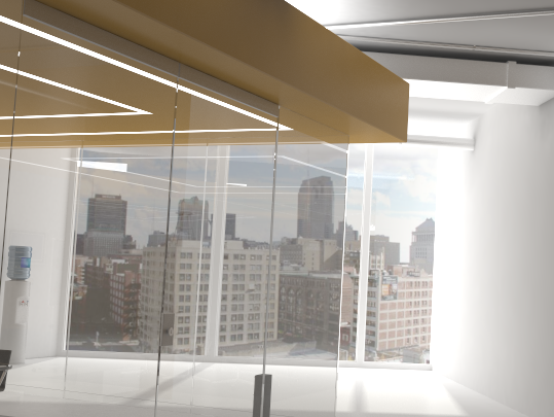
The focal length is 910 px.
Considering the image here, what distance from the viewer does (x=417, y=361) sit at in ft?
57.7

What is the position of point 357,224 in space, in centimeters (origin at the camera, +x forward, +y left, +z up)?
(1774, -157, -32)

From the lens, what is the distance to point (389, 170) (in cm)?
1785

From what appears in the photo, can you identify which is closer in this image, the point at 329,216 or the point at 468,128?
the point at 329,216

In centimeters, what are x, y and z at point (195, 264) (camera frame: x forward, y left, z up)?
(751, 66, -45)

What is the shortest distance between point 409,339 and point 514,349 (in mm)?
5234

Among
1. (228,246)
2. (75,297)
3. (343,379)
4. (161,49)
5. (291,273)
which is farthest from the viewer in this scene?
(343,379)

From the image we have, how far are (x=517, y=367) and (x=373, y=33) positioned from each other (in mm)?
5054

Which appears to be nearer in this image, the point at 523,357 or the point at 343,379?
the point at 523,357

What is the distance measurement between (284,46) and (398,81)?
9.34 ft

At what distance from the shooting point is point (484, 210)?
14.4m

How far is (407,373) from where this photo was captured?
16.8m

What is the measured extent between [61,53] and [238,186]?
247cm

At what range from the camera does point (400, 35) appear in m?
10.5

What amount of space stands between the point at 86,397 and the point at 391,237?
1199 cm

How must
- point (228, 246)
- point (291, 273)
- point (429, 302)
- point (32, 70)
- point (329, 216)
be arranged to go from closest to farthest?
point (32, 70) < point (228, 246) < point (291, 273) < point (329, 216) < point (429, 302)

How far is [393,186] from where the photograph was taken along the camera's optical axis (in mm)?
17818

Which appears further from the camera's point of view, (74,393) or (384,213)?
(384,213)

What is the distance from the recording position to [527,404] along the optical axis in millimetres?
11767

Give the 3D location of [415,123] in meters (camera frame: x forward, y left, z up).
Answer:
(16.07, -2.47, 1.52)

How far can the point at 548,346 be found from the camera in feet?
36.4

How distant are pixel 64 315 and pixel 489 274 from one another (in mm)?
9085

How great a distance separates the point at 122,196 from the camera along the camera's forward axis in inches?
262
